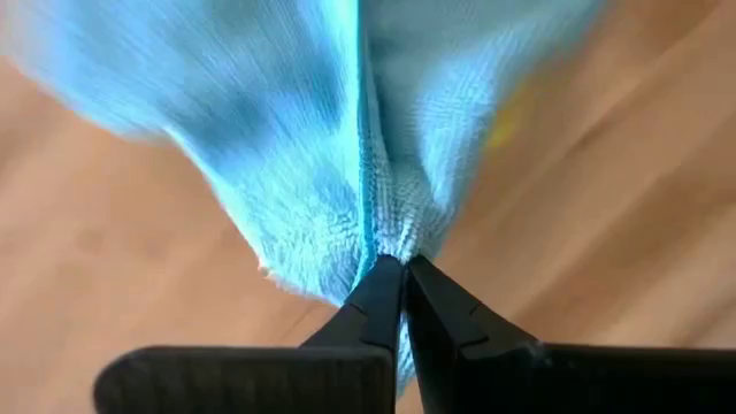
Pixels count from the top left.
**Question:** Less than 350 millimetres from the camera: is that where the surface at [493, 198] is? Write 1 for yes and 0 for no.
**Answer:** 1

**Question:** Pick the farther one: the surface at [32, 20] or the surface at [704, 311].
**Answer:** That would be the surface at [704, 311].

**Question:** Find the depth of the surface at [74, 184]. (in millimeters)
**Answer:** Maybe 157 millimetres.

**Question:** What distance separates the surface at [692, 162] from the camera (millimeters)?
**Answer:** That's 162 millimetres.

**Question:** How much distance lies between the surface at [704, 311] and the surface at [74, 184], point to point (millimeters)?
**Answer:** It comes to 293 millimetres.

**Question:** how far away is the surface at [119, 277] from the camera in this shot
(in millimeters)
**Answer:** Maybe 166 millimetres.

**Question:** Estimate how far from the lens the surface at [9, 169] is. (in millimeters)
**Answer:** Estimated at 155 millimetres.

